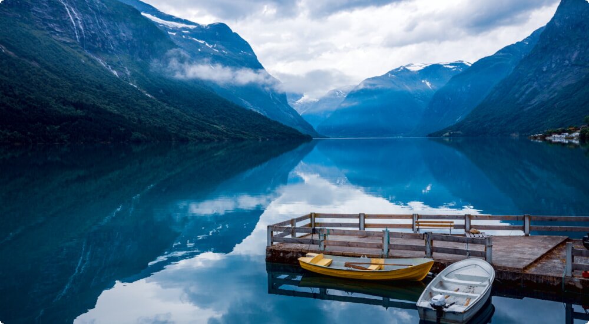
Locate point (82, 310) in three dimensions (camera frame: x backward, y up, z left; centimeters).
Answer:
(-1327, -461, 659)

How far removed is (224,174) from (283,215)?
26019mm

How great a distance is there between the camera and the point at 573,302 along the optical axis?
13.0 meters

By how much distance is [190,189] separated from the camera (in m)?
40.4

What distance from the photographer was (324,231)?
56.6 feet

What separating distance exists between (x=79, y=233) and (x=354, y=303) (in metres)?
16.7

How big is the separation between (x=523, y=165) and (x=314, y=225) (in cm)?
4887

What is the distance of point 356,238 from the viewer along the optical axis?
19.4 meters

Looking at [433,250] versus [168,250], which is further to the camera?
[168,250]

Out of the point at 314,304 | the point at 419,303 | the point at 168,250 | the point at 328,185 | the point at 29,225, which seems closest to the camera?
the point at 419,303

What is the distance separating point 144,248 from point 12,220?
38.5 ft

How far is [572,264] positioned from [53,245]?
21.7 meters

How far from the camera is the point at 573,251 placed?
13.1 meters

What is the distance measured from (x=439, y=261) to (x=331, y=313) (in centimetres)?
479

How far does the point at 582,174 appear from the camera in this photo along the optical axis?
46125mm

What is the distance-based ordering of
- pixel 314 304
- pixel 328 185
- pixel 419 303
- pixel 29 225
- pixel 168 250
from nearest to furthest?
1. pixel 419 303
2. pixel 314 304
3. pixel 168 250
4. pixel 29 225
5. pixel 328 185

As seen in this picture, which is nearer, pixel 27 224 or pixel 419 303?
pixel 419 303

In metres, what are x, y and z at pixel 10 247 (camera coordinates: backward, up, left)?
(-20.17, -4.03, 13.43)

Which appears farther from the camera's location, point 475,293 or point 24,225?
point 24,225

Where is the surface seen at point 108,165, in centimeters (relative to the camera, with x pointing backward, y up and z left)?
(-6325, -57, 2768)

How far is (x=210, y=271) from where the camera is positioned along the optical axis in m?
17.1

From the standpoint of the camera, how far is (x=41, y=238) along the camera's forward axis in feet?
72.5

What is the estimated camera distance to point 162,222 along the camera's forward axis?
86.0 feet
